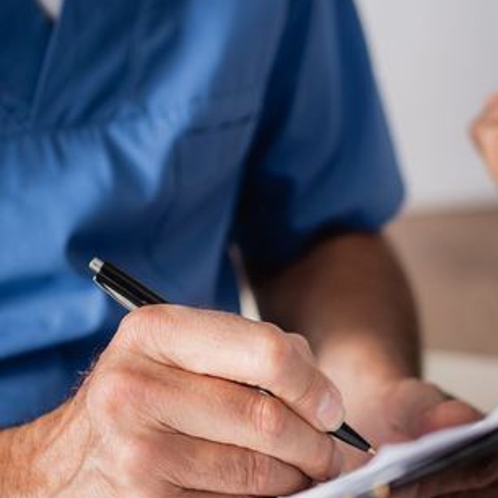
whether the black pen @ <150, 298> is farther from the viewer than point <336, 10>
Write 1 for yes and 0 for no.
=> 0
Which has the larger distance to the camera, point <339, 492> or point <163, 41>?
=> point <163, 41>
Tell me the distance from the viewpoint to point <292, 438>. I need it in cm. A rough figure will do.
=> 73 cm
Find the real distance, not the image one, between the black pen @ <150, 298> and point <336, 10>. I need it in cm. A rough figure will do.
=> 25 cm
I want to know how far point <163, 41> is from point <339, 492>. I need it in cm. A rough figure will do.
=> 27 cm
